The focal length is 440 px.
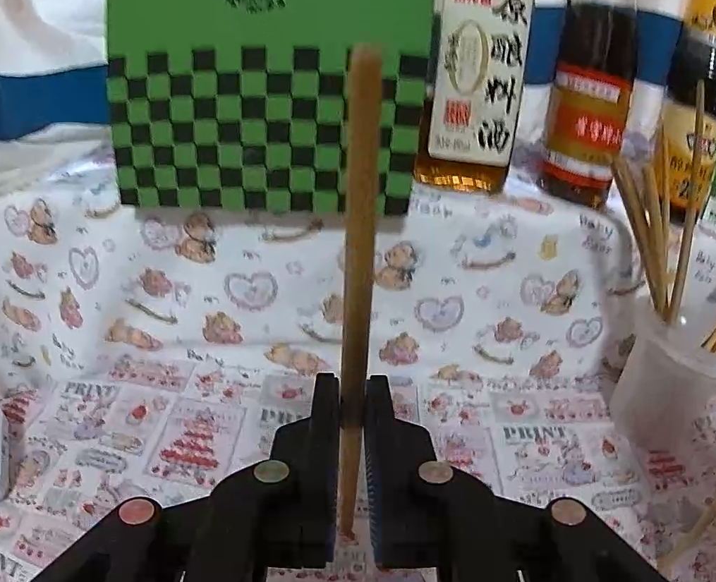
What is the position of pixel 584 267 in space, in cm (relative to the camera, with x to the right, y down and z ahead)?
(16.9, -1.7, 29.2)

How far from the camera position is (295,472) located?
81 millimetres

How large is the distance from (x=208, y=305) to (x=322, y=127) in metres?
0.15

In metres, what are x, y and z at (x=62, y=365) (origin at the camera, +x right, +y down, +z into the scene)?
(-0.257, 0.068, 0.311)

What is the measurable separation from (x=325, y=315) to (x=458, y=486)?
0.23 metres

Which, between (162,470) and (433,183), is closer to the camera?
(162,470)

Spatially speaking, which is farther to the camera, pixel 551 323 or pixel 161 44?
pixel 551 323

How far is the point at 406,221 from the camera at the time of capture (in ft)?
0.88

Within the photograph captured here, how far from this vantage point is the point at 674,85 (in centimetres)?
25.4

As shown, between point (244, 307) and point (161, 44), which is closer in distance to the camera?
point (161, 44)

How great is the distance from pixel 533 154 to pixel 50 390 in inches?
17.62

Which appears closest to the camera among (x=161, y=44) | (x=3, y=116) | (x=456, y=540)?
(x=456, y=540)

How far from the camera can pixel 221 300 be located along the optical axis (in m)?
0.29

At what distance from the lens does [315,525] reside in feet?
0.23

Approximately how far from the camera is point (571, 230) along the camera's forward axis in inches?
10.82

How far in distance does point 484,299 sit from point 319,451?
9.41 inches

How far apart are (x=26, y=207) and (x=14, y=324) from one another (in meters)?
0.13

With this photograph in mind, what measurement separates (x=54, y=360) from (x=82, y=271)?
108mm

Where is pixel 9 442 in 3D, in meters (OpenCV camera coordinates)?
(-0.261, 0.118, 0.233)

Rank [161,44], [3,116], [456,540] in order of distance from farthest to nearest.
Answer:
[3,116]
[161,44]
[456,540]

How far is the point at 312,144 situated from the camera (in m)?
0.22

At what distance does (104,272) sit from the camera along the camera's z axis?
0.27 meters

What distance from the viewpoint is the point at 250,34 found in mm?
182
